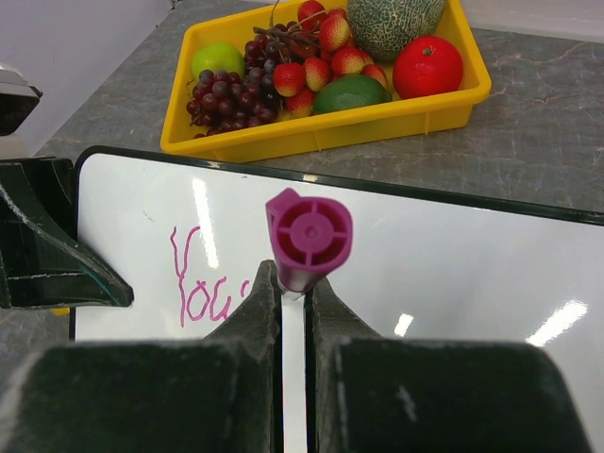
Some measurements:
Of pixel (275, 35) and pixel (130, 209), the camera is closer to pixel (130, 209).
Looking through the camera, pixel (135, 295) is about 26cm away.
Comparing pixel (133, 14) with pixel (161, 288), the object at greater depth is pixel (133, 14).
